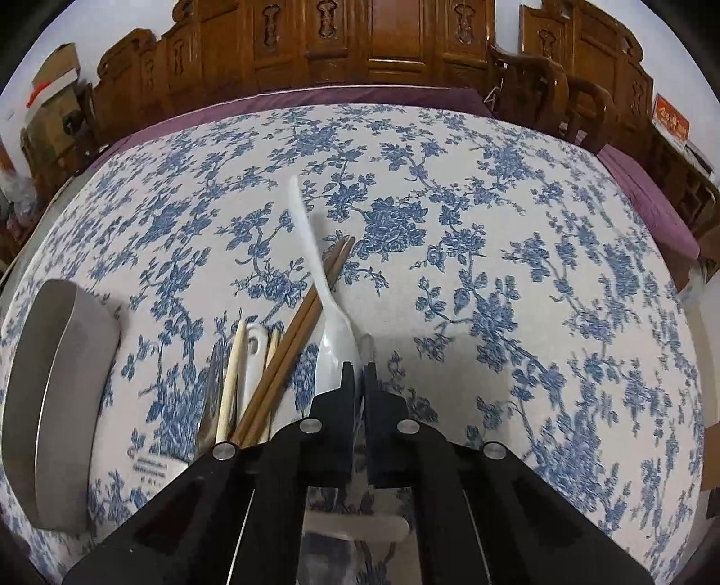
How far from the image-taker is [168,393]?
13.9 cm

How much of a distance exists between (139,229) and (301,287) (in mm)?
223

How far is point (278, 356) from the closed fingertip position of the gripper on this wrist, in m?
0.049

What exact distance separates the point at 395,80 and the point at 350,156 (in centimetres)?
80.2

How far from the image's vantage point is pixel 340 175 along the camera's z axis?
23.8 cm

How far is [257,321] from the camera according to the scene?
6.42 inches

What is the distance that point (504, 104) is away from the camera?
0.534 m

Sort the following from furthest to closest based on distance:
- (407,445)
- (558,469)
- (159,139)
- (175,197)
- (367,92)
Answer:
(367,92) > (159,139) > (175,197) > (558,469) > (407,445)

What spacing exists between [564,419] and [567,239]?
159mm

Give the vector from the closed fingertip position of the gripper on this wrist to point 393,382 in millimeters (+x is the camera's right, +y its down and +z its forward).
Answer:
(17, 5, 12)

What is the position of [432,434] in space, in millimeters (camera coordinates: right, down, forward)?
(23, 40, 76)

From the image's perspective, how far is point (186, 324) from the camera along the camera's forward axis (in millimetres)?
163

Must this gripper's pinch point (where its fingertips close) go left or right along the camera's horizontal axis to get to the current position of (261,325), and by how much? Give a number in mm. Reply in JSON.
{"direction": "left", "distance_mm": 60}

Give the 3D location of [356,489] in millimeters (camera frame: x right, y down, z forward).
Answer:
(-1, 90, 113)

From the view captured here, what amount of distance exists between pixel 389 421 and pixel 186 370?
13.4 cm

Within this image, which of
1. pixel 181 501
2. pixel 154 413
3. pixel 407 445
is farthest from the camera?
pixel 154 413

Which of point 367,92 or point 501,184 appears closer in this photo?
point 501,184

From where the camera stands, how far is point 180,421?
0.426ft

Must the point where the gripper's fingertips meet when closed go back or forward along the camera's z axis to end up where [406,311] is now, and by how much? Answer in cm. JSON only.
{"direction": "forward", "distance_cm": 3.3}

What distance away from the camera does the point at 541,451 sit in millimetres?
112

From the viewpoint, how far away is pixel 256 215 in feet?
0.706

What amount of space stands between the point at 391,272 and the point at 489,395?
0.097 metres

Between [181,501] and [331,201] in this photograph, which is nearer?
[181,501]

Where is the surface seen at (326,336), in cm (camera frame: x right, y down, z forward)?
(-1.7, 1.8, 15.0)

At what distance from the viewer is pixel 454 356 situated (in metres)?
0.146

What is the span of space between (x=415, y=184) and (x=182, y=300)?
0.214 m
